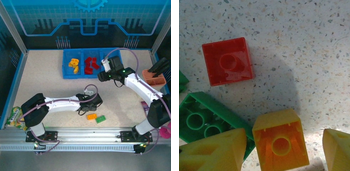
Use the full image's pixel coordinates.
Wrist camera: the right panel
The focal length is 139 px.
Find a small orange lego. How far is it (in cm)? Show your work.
Location: (280, 144)
Endpoints: (255, 146), (303, 136)
Size in the image = √((303 − 255)² + (146 − 136)²) = 49 px
Real size ≈ 3.1 cm
Depth = focal length × real size ÷ size in the image = 139 × 3.1 ÷ 49 = 8.8 cm
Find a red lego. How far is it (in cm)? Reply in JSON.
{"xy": [227, 61], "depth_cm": 11.0}
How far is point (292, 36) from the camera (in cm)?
12.9
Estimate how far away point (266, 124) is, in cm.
9.1
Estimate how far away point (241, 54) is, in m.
0.12
